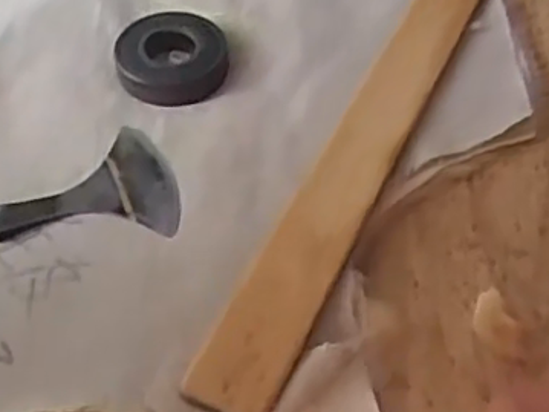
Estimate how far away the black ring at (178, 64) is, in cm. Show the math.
Opposite edges: (114, 58), (229, 58)
True span ≈ 9.1 cm
Span in pixels = 229 - 114 = 115 px
Focal length ≈ 870 px
Depth = focal length * true span / span in pixels = 870 * 9.1 / 115 = 68.8 cm
